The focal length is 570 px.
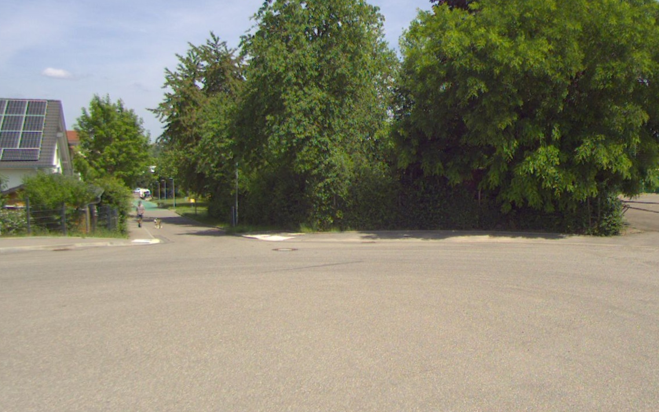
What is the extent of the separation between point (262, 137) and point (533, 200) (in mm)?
11852

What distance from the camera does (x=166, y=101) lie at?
46.7 m

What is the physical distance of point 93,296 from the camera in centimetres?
848

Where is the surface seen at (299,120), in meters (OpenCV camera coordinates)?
(-1.18, -3.34, 23.22)

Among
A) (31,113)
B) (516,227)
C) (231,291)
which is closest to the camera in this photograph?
(231,291)

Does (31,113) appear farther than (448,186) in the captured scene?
Yes

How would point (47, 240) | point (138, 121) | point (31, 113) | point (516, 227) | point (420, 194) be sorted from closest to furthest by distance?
point (47, 240)
point (516, 227)
point (420, 194)
point (31, 113)
point (138, 121)

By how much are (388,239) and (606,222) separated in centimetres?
791

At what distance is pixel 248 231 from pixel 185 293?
15353 mm

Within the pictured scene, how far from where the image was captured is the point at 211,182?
42.8 metres

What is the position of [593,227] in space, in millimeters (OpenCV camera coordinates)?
(9524, 748, 19823)

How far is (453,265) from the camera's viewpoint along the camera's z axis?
12.2 metres

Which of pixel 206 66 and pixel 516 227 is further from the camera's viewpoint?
pixel 206 66

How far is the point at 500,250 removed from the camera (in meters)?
15.4

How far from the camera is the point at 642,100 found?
21.4 m

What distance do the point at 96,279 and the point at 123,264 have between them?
213 centimetres

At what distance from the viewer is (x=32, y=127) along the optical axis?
34642 mm

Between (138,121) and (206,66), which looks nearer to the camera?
(206,66)

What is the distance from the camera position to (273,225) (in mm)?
27305

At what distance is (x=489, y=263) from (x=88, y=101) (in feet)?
168

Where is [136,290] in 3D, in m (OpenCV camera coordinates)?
(-2.95, 1.24, 9.10)

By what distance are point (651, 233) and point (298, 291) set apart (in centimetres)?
1470

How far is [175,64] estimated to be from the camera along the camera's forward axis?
2030 inches
